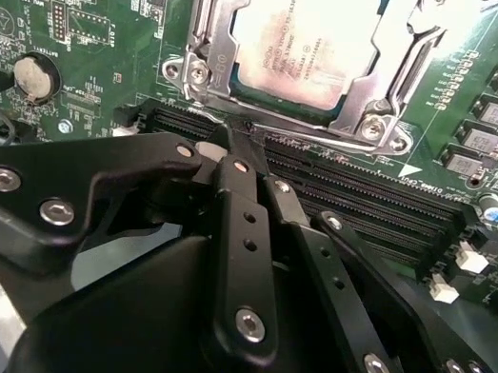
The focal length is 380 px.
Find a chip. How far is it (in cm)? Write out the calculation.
Pixel: (303, 32)
Opposite edges: (236, 17), (375, 55)
Size in the image = sqrt((375 - 236)**2 + (55 - 17)**2) = 144 px
Real size ~ 4.9 cm
Distance from the camera = focal length * real size / size in the image = 380 * 4.9 / 144 = 12.9 cm
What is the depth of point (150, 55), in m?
0.157
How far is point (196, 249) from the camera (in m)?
0.084
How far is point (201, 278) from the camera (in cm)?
7.6
